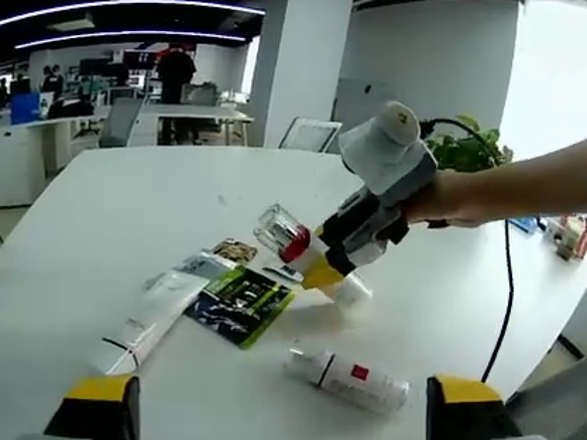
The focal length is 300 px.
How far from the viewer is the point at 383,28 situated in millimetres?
3095

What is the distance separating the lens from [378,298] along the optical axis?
405 millimetres

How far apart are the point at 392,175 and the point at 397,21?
12.377 feet

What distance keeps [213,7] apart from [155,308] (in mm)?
6032

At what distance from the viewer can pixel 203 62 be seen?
217.66 inches

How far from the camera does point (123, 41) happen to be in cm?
479.8

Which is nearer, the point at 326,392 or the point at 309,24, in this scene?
the point at 326,392

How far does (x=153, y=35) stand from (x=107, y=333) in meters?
6.92

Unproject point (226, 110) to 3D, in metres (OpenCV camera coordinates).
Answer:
(-0.689, -1.155, 2.921)

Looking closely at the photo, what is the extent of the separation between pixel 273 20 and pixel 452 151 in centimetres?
261.8

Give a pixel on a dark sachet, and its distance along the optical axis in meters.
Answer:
[240, 303], 0.341 meters

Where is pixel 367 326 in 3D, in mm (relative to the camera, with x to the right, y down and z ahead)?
(93, 131, 346)

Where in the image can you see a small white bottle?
[346,380]

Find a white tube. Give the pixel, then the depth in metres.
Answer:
[150,318], 0.262 metres

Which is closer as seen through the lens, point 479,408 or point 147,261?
point 479,408

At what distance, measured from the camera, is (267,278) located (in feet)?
1.30

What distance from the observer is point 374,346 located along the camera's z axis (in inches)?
12.44

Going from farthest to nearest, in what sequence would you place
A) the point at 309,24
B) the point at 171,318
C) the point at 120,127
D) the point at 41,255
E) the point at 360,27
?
the point at 360,27 > the point at 309,24 > the point at 120,127 > the point at 41,255 > the point at 171,318

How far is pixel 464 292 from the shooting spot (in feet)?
1.50

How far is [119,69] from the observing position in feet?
13.00
